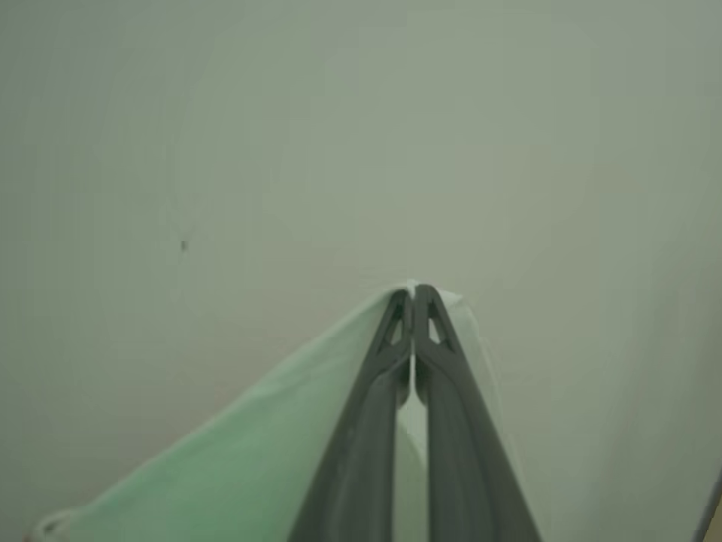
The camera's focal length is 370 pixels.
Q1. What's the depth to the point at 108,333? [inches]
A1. 10.5 in.

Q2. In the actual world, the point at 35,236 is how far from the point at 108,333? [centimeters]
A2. 7.5 cm.

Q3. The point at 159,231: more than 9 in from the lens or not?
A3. Yes.

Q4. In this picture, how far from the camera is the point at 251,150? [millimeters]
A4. 298 mm.

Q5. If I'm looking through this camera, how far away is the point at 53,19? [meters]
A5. 0.258 m.

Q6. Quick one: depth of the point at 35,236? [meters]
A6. 0.246 m.

